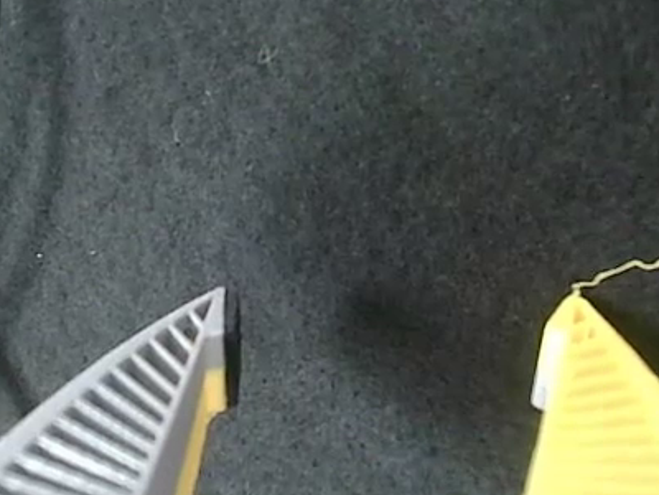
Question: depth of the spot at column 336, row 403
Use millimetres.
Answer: 143 mm

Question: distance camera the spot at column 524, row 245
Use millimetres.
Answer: 130 mm

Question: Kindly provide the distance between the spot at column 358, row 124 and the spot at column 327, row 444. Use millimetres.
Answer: 61 mm

